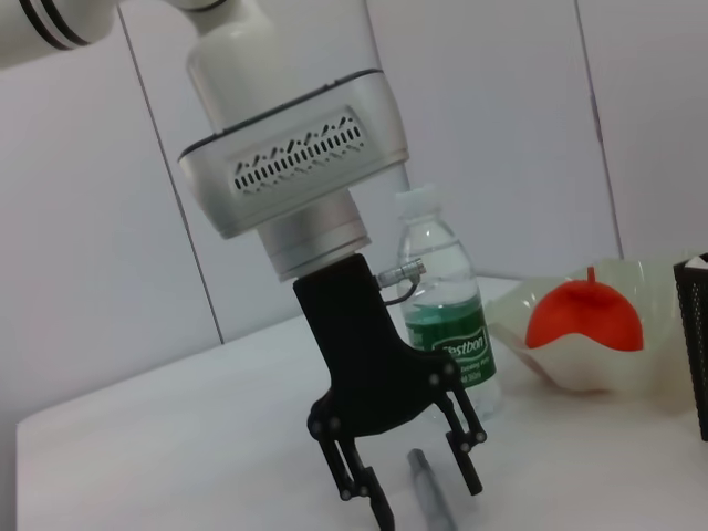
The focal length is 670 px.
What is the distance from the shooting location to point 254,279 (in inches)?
36.90

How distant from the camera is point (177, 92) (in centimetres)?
86.8

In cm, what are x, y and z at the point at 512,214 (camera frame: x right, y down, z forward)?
(18.7, -6.5, 83.0)

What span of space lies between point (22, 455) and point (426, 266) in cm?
46.9

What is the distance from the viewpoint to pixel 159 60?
0.856 meters

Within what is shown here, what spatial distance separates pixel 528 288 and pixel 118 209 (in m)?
0.529

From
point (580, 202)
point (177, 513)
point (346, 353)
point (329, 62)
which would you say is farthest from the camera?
point (329, 62)

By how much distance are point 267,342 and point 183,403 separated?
0.174m

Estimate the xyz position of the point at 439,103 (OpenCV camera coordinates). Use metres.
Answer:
(0.103, -0.216, 0.886)

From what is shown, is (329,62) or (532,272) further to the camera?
(329,62)

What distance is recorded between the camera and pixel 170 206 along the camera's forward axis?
2.889 feet

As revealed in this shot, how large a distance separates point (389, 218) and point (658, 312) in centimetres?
50.7

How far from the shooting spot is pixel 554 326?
50.0 cm

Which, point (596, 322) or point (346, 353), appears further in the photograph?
point (596, 322)

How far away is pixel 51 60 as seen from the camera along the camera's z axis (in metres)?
0.804

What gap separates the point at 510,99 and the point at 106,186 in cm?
50.3

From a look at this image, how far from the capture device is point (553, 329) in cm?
49.9

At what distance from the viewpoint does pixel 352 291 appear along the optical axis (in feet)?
1.126

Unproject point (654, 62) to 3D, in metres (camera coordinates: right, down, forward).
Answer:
(0.256, -0.179, 0.591)

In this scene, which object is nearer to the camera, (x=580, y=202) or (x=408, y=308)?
(x=408, y=308)

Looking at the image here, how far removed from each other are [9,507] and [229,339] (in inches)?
12.95

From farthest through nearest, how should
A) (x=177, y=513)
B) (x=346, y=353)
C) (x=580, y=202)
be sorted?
(x=580, y=202), (x=177, y=513), (x=346, y=353)

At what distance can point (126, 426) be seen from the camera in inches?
26.77
